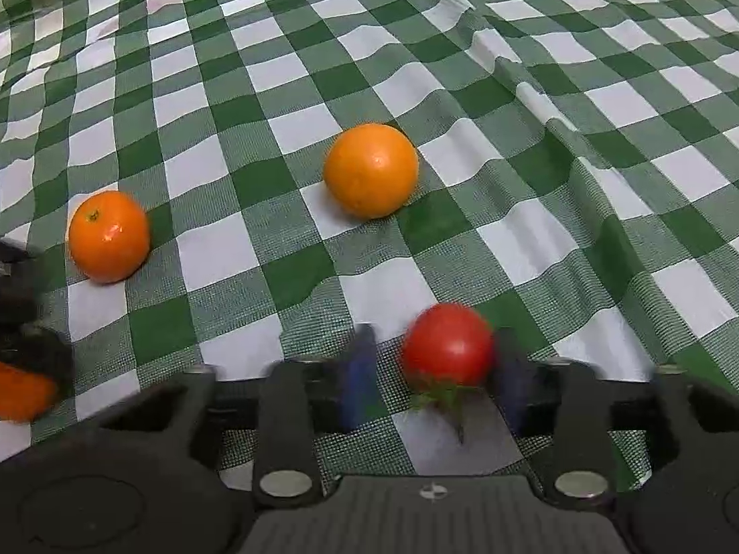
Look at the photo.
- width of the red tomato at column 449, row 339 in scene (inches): 1
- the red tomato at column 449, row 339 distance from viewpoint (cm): 13
